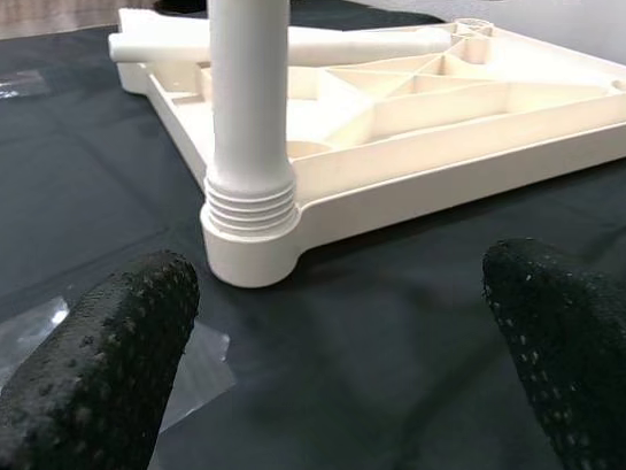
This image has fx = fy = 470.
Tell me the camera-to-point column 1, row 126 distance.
15.1 inches
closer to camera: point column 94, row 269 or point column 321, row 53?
point column 94, row 269
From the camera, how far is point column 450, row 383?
8.2 inches
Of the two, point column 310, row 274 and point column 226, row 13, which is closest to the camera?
point column 226, row 13
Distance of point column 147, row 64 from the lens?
16.4 inches
